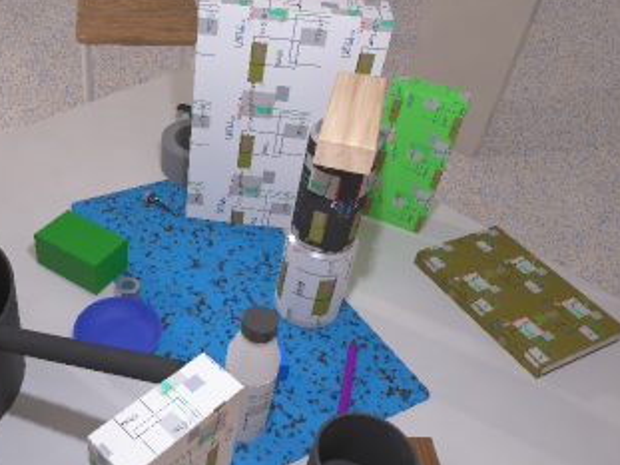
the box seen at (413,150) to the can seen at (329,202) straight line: 25.2 cm
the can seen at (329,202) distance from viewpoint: 60.7 cm
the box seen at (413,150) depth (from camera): 82.3 cm
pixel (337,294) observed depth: 69.4 cm
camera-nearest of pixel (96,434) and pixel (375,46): pixel (96,434)
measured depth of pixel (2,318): 50.6 cm
